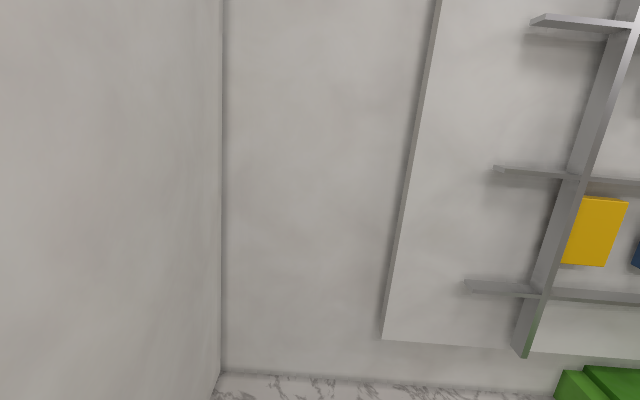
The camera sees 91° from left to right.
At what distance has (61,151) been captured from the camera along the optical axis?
49.0cm

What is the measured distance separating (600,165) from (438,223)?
0.661 m

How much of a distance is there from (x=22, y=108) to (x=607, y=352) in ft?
7.343

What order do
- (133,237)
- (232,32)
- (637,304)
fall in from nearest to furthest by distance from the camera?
(133,237) → (232,32) → (637,304)

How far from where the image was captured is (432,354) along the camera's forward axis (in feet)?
5.294

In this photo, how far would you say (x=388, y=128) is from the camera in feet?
4.239

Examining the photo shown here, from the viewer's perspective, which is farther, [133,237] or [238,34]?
[238,34]

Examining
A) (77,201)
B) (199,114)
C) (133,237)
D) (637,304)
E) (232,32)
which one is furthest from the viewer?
(637,304)

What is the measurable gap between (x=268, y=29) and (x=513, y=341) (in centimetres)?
169.3

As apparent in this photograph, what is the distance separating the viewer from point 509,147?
4.016 ft

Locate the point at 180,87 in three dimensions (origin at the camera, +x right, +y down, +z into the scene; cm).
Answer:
(-39.1, -31.5, 88.1)

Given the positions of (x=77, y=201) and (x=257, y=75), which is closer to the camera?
(x=77, y=201)

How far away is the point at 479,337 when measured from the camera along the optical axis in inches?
58.10

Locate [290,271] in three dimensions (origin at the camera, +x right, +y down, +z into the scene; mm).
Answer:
(-139, 336, 1479)

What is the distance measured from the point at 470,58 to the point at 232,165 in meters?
1.005

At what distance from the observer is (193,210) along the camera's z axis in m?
1.063

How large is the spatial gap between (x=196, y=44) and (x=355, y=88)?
1.946 ft

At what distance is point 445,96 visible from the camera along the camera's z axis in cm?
117.1

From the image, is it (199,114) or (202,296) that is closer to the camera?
(199,114)

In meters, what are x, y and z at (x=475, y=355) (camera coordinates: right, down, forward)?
(0.799, 0.799, 1.615)

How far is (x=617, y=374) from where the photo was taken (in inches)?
62.44

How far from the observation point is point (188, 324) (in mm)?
1114

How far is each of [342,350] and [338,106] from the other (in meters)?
1.196
